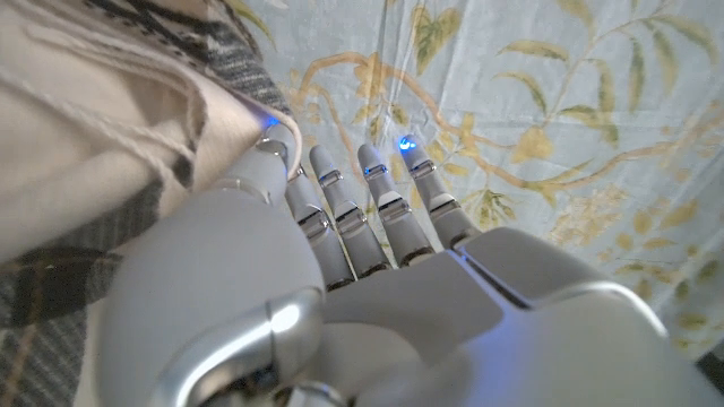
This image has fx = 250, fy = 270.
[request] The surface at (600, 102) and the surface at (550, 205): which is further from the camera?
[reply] The surface at (550, 205)
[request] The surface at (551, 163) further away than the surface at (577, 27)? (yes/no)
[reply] Yes
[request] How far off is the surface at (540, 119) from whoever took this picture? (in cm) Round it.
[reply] 28 cm
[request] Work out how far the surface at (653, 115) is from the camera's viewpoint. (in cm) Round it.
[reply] 26 cm
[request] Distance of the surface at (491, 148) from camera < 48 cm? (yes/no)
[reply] Yes
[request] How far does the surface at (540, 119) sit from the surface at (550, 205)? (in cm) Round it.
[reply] 11 cm
